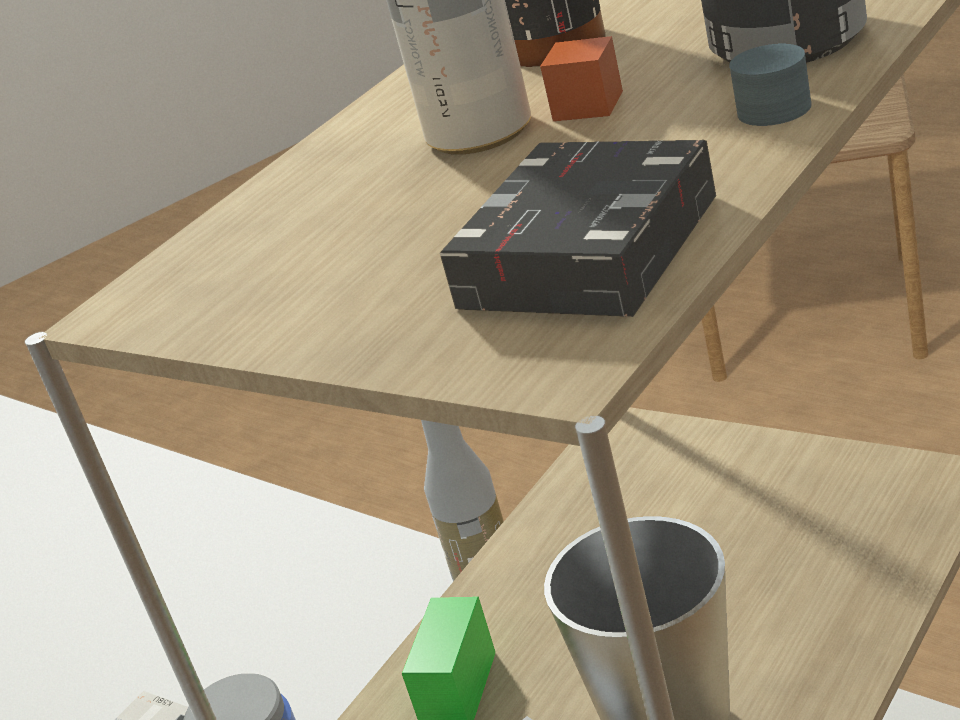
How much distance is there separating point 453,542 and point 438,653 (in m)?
0.530

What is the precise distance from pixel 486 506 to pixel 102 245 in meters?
3.171

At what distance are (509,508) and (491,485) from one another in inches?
57.66

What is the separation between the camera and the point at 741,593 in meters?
0.886

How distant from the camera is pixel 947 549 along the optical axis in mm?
877

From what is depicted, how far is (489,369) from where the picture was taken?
0.559 m

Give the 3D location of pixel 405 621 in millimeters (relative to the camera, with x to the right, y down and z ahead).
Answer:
(-69, 243, 1437)

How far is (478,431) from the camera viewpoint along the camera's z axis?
3.058 meters

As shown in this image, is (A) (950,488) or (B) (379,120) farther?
(A) (950,488)

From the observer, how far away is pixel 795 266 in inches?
130.46

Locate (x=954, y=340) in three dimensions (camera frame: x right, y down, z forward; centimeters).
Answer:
(90.2, -3.7, 293.7)

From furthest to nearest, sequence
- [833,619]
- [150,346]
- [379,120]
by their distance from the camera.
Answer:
[833,619] → [379,120] → [150,346]

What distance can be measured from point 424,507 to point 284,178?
215.3 centimetres

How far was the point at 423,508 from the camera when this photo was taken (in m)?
2.880

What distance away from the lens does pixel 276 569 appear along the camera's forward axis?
155.3cm

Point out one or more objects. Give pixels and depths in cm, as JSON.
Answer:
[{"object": "block", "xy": [582, 79], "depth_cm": 72.3}]

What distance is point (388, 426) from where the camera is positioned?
3.152 metres

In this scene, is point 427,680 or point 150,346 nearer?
point 150,346
